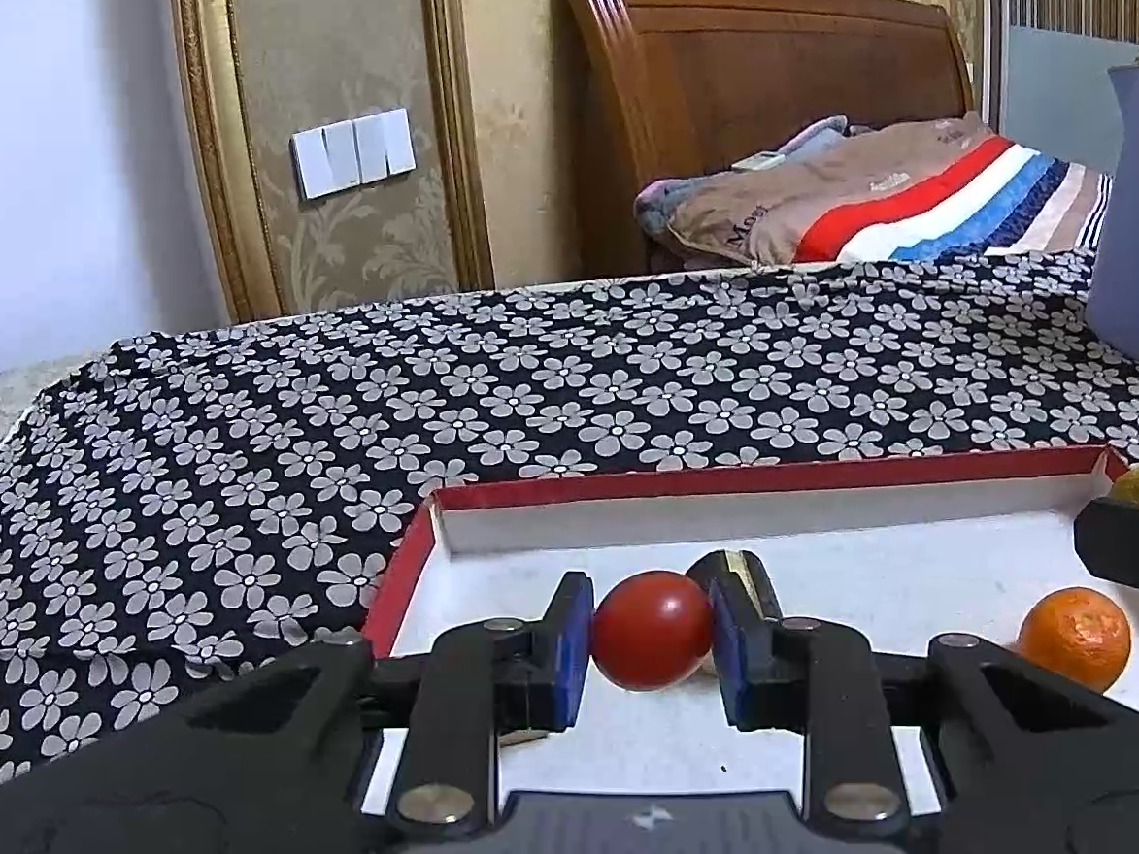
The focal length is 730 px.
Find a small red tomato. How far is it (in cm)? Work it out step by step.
Position in the image: (654, 617)
Opposite edges: (651, 571), (651, 689)
Apparent size = 689 - 571 = 118 px
Real size ≈ 2.2 cm
Distance = focal length * real size / apparent size = 730 * 2.2 / 118 = 13.6 cm
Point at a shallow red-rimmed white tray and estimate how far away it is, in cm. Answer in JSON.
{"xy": [908, 551], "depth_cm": 30.1}
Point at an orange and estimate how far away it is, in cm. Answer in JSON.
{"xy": [1075, 630], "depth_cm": 21.5}
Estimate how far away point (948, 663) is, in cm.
8.8
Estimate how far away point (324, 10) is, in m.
0.774
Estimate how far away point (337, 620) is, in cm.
27.6
